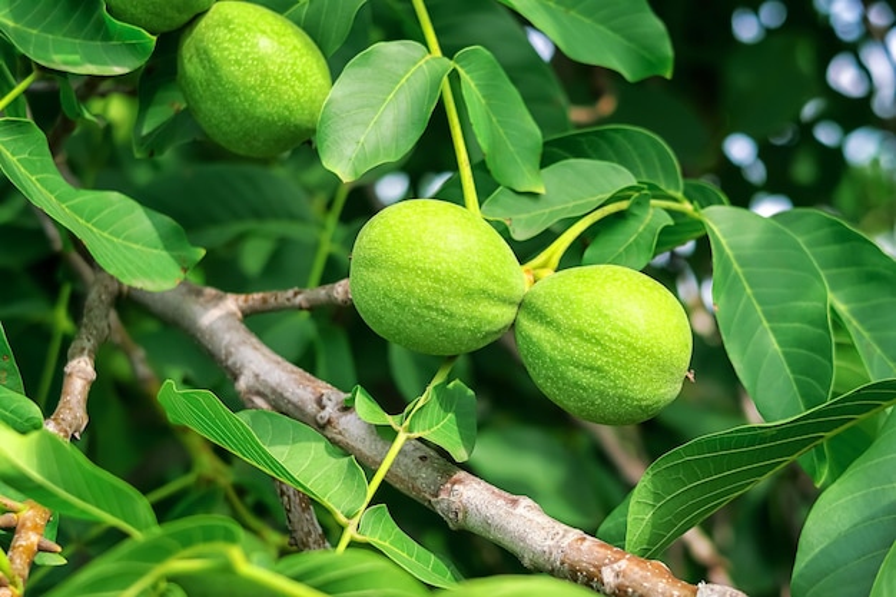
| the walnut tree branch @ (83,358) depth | 0.490 m |
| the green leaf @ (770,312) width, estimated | 0.033 m |
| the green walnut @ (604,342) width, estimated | 0.043 m |
